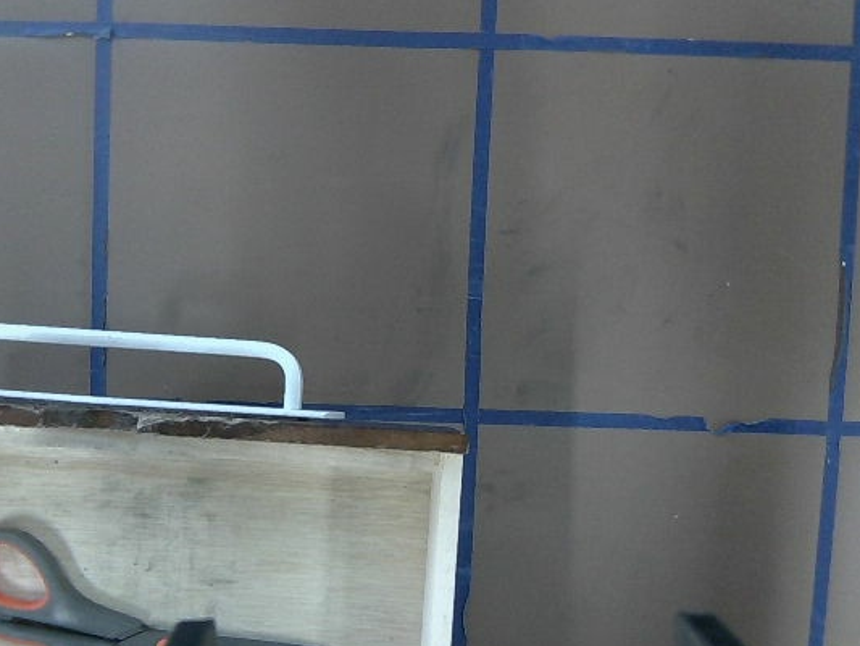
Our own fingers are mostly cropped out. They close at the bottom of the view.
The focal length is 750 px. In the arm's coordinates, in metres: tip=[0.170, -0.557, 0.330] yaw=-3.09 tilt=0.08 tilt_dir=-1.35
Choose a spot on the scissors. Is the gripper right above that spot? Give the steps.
Scissors: pixel (34, 632)
Spot straight below the gripper: (415, 465)
Error right in the image ≈ -0.189 m
Error up in the image ≈ -0.077 m
Image right, in the arm's axes = (cos(yaw), sin(yaw)) = (cos(-3.09), sin(-3.09)) = (-0.999, -0.052)
Image up, in the arm's axes = (-sin(yaw), cos(yaw)) = (0.052, -0.999)
Move = error right * image right + error up * image up = -0.189 * (-0.999, -0.052) + (-0.077) * (0.052, -0.999) = (0.185, 0.087) m
Target = tip + move = (0.170, -0.557) + (0.185, 0.087) = (0.355, -0.470) m
Length of the move = sqrt(0.185^2 + 0.087^2) = 0.204 m
Lined up (within 0.02 m)? 0.204 >= 0.02, so no
